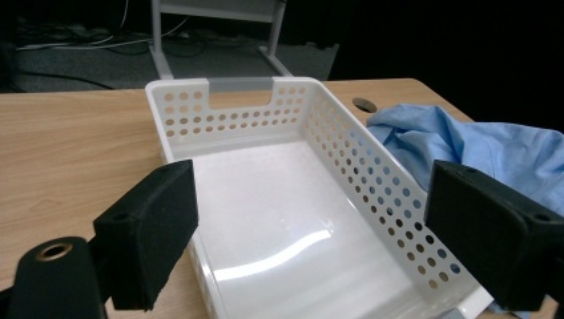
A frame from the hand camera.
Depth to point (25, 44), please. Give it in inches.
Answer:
57.3 in
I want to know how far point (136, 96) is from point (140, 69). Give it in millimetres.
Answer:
1332 mm
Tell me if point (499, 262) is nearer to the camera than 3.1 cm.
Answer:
no
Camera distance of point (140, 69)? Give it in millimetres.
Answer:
1537 mm
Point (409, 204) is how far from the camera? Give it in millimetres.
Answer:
279 mm
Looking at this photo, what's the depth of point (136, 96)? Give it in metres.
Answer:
0.395 m
